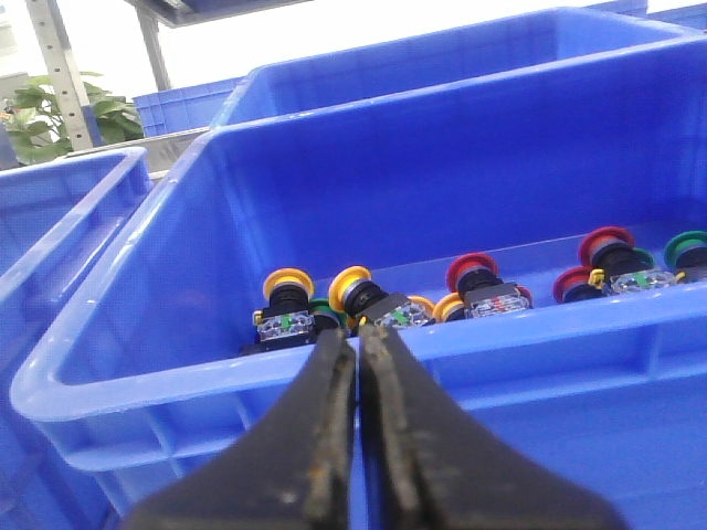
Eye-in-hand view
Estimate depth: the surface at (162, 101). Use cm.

148.5 cm.

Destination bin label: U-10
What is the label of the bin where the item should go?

Bin U-10

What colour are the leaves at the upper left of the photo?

The leaves are green.

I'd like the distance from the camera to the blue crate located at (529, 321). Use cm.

17.0 cm.

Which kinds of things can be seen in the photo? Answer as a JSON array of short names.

["plastic bin", "round-topped part", "plant", "metal post", "gripper"]

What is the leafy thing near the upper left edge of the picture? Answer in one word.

Plant

